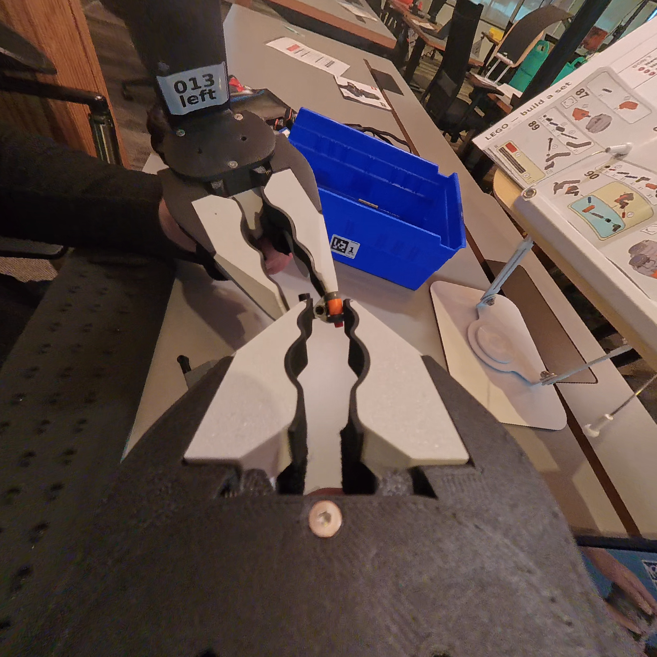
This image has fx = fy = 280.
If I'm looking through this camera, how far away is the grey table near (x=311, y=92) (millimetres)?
824 mm.
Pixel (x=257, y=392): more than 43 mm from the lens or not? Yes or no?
Yes.
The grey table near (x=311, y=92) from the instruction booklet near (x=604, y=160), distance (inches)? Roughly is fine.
33 in.
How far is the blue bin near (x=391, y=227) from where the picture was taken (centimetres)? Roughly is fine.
35 cm.
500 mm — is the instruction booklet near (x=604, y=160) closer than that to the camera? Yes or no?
Yes.
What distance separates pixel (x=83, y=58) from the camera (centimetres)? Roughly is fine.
46 cm.
